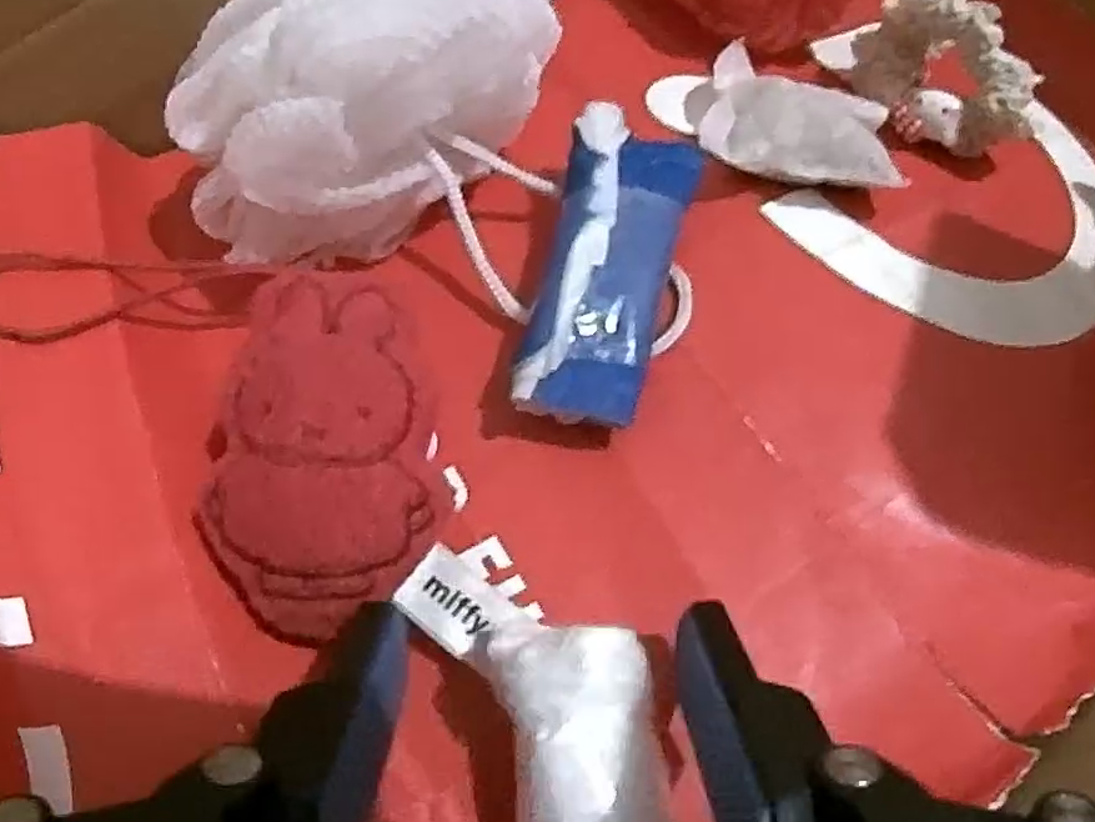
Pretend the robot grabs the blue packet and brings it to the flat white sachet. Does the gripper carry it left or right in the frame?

Right

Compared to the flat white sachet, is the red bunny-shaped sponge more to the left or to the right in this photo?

Left

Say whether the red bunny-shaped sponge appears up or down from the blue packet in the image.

Down

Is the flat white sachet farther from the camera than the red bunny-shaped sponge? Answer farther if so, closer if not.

Farther

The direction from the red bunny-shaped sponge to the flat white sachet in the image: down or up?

Up

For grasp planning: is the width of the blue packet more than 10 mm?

Yes

